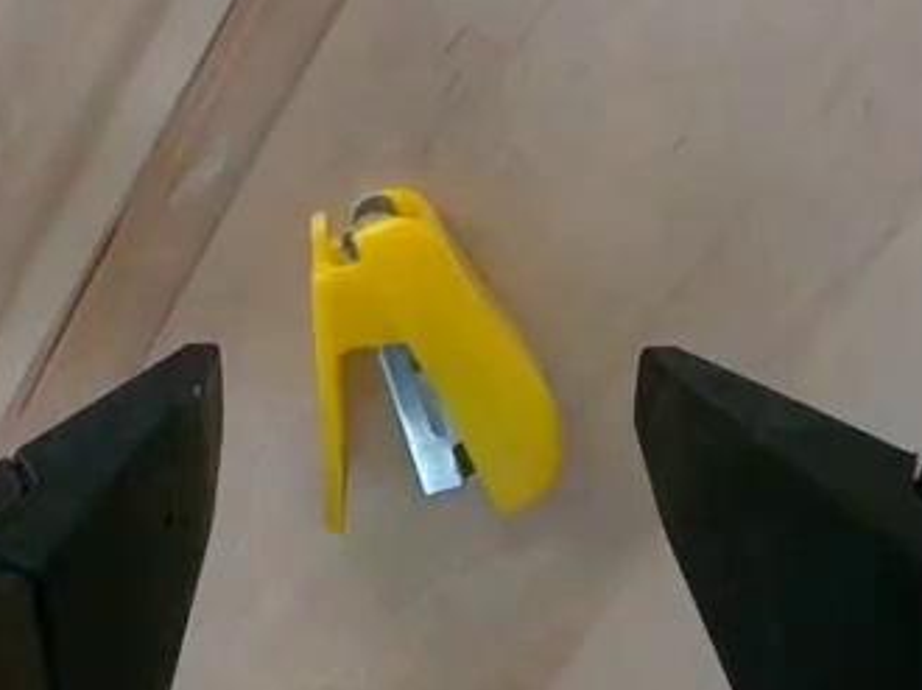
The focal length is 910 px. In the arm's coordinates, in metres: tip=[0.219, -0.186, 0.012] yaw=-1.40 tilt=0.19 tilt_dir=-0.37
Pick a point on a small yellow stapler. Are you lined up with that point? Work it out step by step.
Small yellow stapler: pixel (403, 303)
Spot straight below the gripper: (423, 390)
Offset right in the image ≈ -0.002 m
Offset up in the image ≈ 0.012 m
Image right, in the arm's axes = (cos(yaw), sin(yaw)) = (cos(-1.40), sin(-1.40)) = (0.170, -0.985)
Image up, in the arm's axes = (-sin(yaw), cos(yaw)) = (0.985, 0.170)
Move = offset right * image right + offset up * image up = -0.002 * (0.170, -0.985) + 0.012 * (0.985, 0.170) = (0.011, 0.004) m
Goal = tip + move = (0.219, -0.186) + (0.011, 0.004) = (0.230, -0.182) m
Length of the move = sqrt(0.011^2 + 0.004^2) = 0.012 m
Lined up (within 0.02 m)? 0.012 < 0.02, so yes
